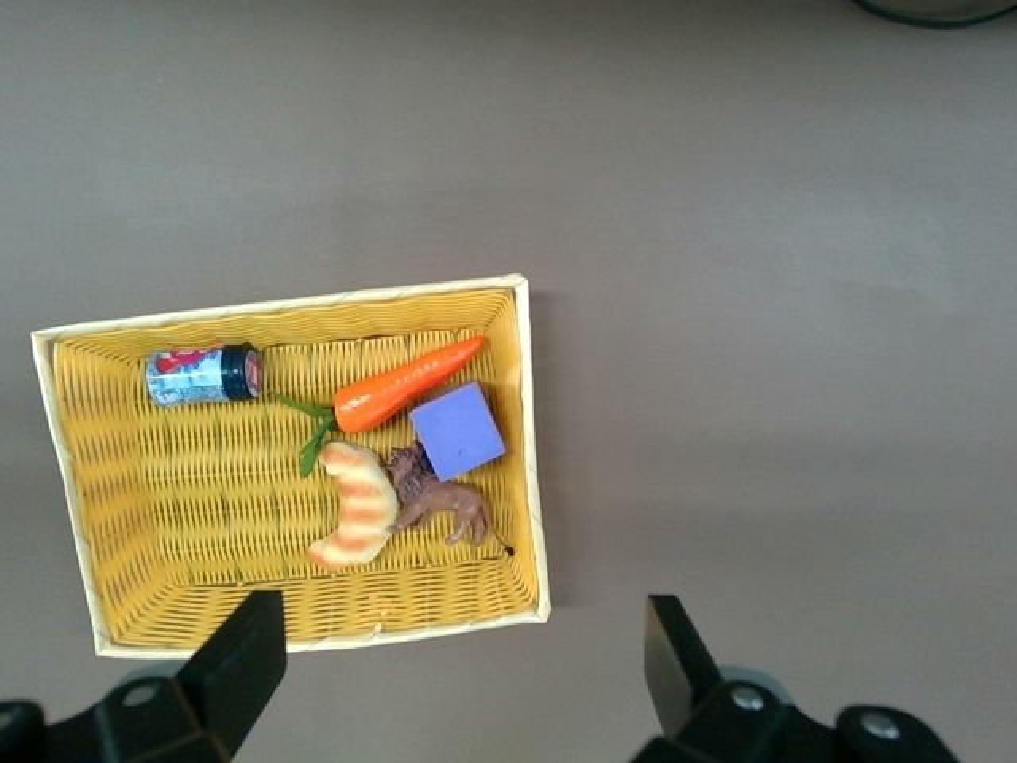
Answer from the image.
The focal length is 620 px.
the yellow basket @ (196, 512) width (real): 38.1 centimetres
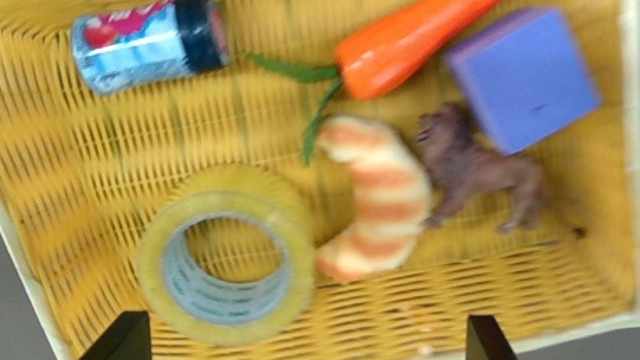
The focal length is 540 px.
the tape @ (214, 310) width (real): 10.8 centimetres
